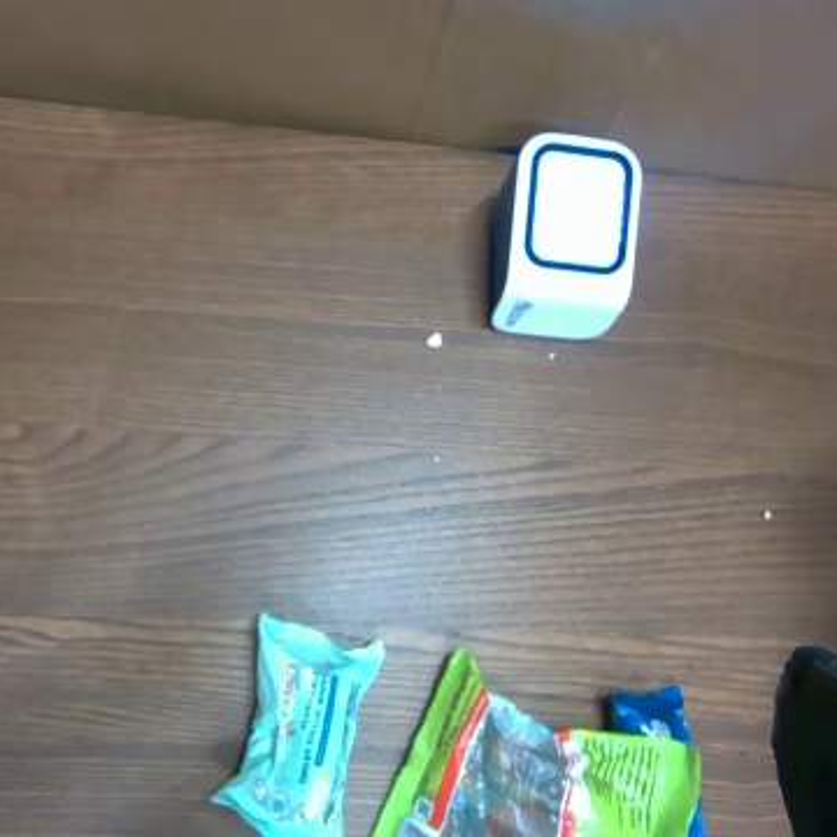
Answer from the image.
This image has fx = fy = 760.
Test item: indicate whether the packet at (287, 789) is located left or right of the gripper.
left

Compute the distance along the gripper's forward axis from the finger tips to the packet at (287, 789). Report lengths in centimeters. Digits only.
21.5

